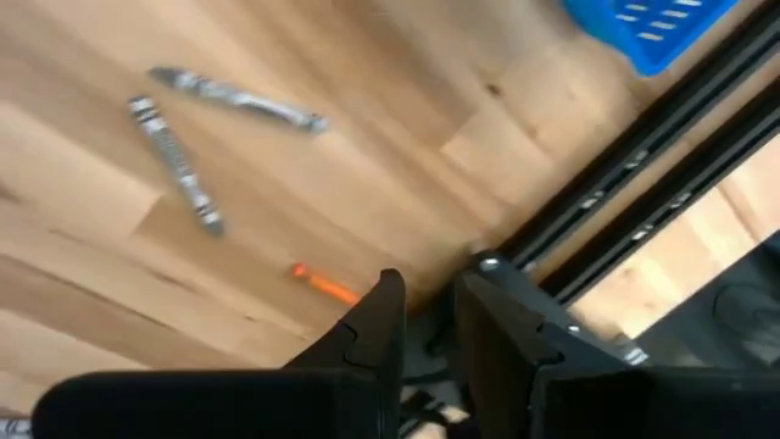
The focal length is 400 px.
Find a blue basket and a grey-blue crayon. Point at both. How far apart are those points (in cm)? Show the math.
Blue basket: pixel (651, 28), depth ≈ 20.0 cm
Grey-blue crayon: pixel (144, 111), depth ≈ 20.9 cm
Offset across the image ≈ 26.8 cm
Depth offset = 20.9 − 20.0 = 0.9 cm
Total distance = √(offset across the image² + depth offset²) = √(26.8² + 0.9²) = 26.8 cm
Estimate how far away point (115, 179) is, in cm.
22.7
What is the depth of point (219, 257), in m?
0.26
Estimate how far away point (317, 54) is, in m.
0.21
